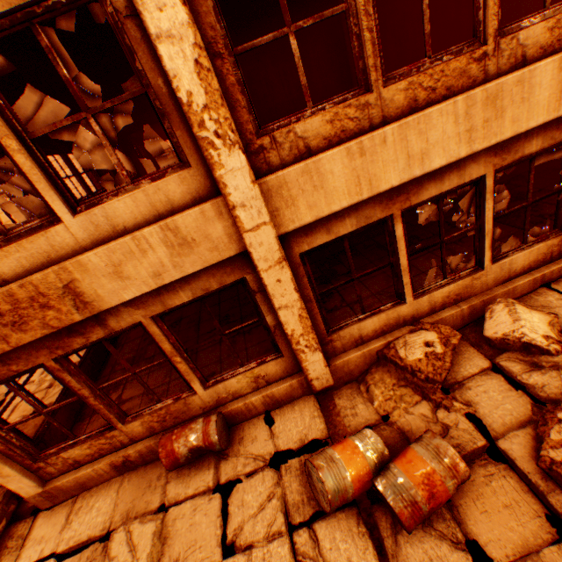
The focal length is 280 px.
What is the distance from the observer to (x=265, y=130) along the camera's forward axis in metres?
3.07

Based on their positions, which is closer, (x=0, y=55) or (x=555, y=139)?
(x=555, y=139)

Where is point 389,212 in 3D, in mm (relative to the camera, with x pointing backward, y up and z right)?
(-3754, 909, 1449)

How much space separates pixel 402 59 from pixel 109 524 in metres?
14.1

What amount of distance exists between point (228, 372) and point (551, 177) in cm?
898

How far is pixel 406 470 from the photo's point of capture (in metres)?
2.94

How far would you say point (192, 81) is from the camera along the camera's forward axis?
8.36 ft

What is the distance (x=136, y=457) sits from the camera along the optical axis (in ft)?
15.2

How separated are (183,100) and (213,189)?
868mm

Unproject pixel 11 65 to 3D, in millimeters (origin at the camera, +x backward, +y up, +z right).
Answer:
(-4473, 3431, -4284)

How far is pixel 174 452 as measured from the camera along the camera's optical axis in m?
4.08

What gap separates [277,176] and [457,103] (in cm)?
220

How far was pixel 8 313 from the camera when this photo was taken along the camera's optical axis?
10.5ft

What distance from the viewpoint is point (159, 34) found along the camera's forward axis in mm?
2365

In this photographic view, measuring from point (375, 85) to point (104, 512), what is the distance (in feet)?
22.3

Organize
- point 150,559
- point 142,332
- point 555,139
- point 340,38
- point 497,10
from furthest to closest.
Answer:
point 340,38 → point 142,332 → point 555,139 → point 150,559 → point 497,10

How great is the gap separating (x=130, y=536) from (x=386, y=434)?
12.2 feet

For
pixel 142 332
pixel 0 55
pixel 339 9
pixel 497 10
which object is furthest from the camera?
pixel 142 332

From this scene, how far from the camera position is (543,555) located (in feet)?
8.34

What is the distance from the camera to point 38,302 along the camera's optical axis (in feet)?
10.5

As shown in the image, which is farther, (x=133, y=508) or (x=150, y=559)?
(x=133, y=508)

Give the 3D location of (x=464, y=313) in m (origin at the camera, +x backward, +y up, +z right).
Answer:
(-4.72, -0.54, 3.09)

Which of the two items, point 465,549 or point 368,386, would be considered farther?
point 368,386
